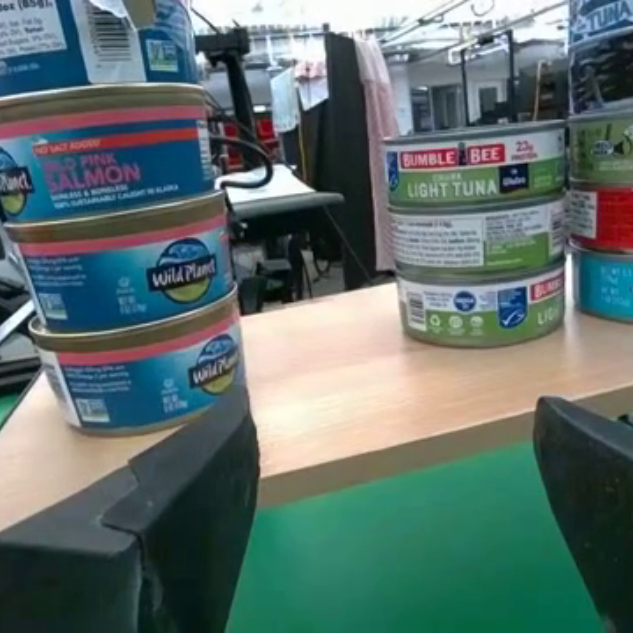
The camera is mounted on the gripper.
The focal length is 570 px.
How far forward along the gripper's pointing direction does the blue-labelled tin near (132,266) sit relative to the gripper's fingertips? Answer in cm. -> 10.1 cm
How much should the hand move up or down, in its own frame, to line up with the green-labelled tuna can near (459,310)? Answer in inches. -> Down: 1.3 in
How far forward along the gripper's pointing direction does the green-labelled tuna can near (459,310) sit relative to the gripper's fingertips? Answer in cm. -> 14.9 cm
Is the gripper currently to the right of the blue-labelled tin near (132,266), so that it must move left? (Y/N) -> Y
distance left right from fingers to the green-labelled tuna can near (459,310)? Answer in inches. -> Right: 1.6 in
